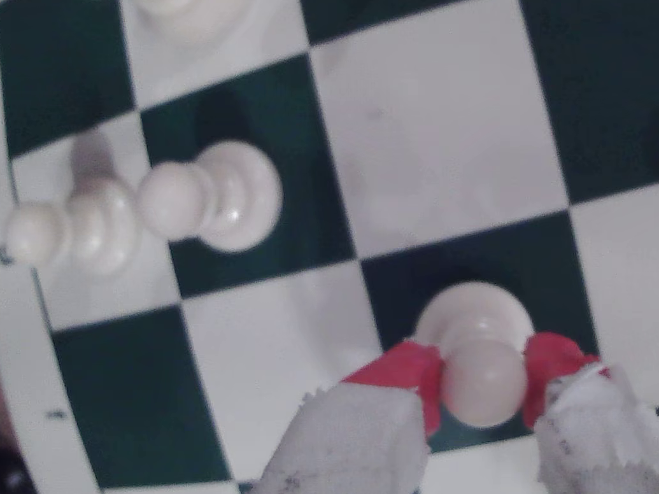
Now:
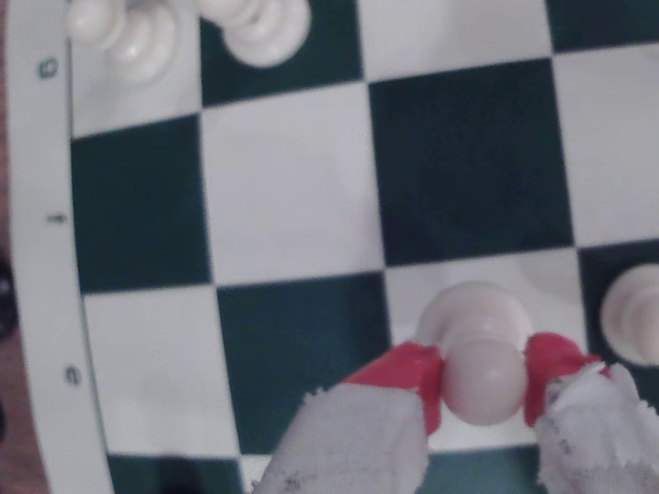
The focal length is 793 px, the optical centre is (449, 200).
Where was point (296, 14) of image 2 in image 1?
[264, 187]
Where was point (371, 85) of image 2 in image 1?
[365, 261]
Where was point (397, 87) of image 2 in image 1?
[395, 261]
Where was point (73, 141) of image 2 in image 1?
[53, 334]
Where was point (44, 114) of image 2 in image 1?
[17, 304]
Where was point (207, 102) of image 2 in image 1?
[185, 293]
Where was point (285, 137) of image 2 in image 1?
[279, 326]
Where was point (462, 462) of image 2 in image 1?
out of view
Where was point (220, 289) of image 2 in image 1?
[242, 483]
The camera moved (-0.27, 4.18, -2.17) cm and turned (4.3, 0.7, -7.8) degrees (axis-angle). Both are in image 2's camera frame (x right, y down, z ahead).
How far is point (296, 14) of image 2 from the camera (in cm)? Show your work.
Match in image 1: (264, 187)
Lens distortion: too large to triangulate
Estimated depth: about 15.5 cm
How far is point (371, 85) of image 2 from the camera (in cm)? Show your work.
Match in image 1: (365, 261)
Lens distortion: small
With the camera's turn undone = (365, 261) rotated by (-4.3, -0.7, 7.8) degrees = (343, 308)
Parallax in y = 308 - 85 = 223 px
Pixels from centre = 308 - 200 = 108 px
Depth = (focal length * move down - pixels from centre * move ahead) / parallax = (793 * 4.18 - 108 * (-2.17)) / 223 = (3314.74 - (-234.36)) / 223 = 3549.1 / 223 = 15.9 cm
